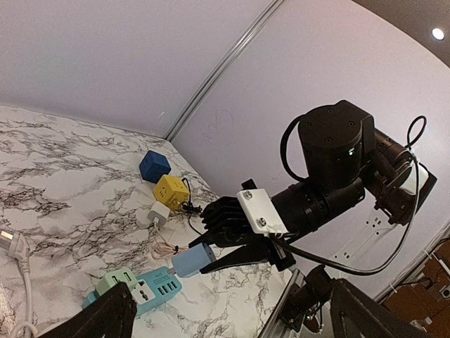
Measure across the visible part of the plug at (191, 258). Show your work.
Physical size: about 3.0 cm
Edges: (187, 249), (198, 273)
Apparent size = sqrt((198 - 187)^2 + (273 - 249)^2) = 26 px
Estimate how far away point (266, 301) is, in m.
0.506
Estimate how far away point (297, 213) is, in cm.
23.5
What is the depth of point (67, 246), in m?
0.285
